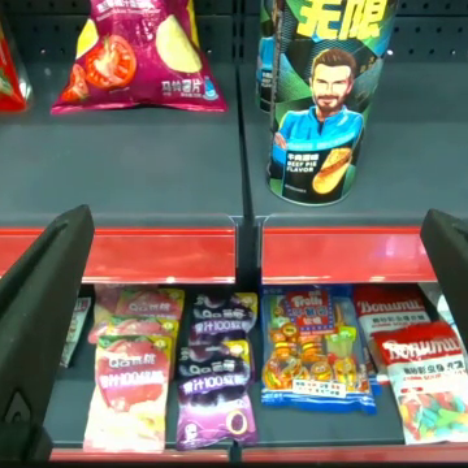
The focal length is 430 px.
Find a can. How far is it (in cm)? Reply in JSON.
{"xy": [330, 31], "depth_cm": 22.5}
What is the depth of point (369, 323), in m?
0.68
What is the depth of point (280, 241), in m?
0.29
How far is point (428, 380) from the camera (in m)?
0.62
